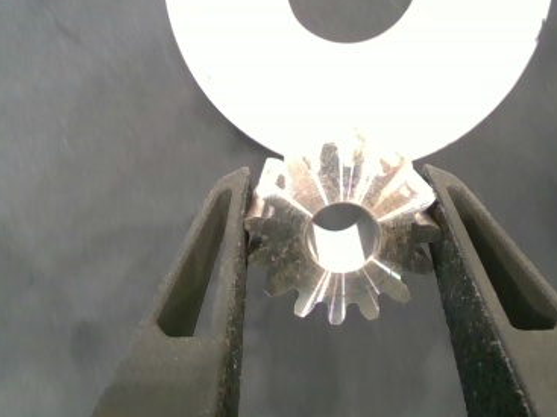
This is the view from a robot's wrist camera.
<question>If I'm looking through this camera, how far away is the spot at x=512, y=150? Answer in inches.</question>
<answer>7.5 in</answer>
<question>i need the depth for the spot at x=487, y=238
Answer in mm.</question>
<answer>94 mm</answer>
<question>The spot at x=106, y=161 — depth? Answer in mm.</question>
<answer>209 mm</answer>
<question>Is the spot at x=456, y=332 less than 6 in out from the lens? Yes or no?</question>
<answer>yes</answer>
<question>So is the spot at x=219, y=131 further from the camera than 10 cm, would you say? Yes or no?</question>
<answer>yes</answer>
